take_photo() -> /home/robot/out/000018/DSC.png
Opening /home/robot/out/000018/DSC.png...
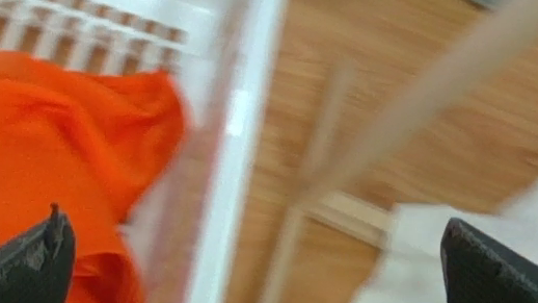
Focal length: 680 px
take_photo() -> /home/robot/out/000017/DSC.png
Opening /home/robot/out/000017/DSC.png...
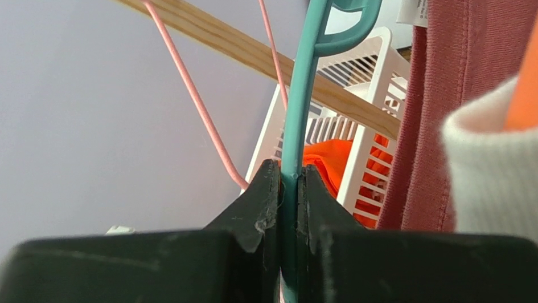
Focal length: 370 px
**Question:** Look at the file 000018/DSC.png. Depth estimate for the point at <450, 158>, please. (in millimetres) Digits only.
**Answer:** 617

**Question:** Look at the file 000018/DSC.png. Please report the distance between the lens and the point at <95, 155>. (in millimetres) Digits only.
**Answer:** 381

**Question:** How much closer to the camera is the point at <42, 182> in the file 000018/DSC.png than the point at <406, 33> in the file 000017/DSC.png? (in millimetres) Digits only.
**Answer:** 291

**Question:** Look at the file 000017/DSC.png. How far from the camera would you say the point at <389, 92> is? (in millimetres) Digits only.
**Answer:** 567

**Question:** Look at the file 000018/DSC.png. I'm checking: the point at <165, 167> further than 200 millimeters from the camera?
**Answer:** yep

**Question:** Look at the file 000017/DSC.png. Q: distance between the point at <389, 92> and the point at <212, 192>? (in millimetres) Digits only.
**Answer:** 408

